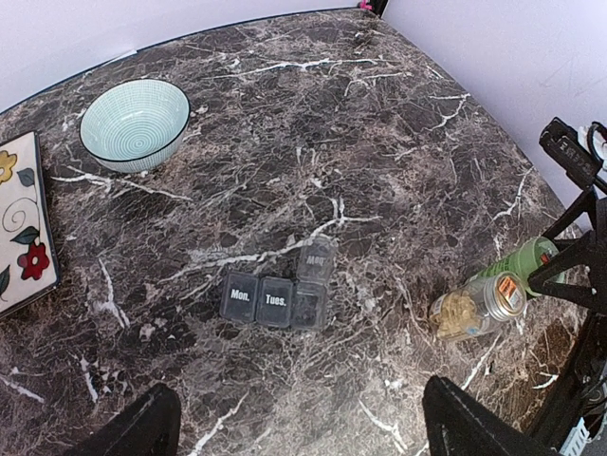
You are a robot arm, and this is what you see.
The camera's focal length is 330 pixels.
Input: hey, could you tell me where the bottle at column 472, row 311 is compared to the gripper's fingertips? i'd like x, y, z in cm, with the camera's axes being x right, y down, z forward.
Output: 14.6, 1.4, 14.7
